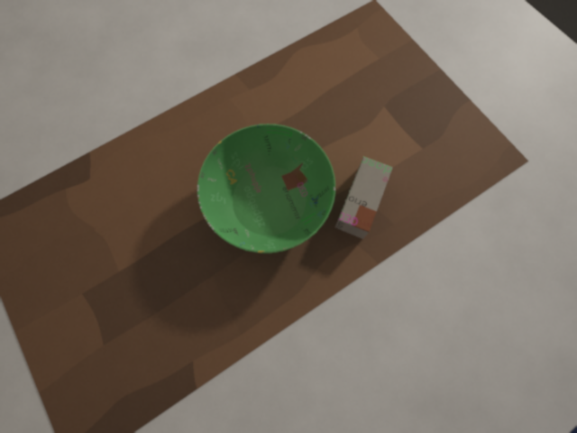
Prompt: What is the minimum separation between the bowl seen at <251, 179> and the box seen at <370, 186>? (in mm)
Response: 13

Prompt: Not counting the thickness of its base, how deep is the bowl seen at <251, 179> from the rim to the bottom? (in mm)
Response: 42

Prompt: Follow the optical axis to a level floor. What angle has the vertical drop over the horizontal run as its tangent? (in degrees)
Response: 73

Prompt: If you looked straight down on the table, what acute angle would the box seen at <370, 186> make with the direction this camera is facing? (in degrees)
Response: 24

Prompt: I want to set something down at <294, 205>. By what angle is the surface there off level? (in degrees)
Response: 0

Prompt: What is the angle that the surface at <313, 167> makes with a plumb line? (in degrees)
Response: 34

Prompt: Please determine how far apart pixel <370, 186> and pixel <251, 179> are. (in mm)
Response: 122

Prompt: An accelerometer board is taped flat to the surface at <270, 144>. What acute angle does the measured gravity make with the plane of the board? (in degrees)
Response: 33

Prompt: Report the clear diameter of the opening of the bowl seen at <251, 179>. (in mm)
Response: 124

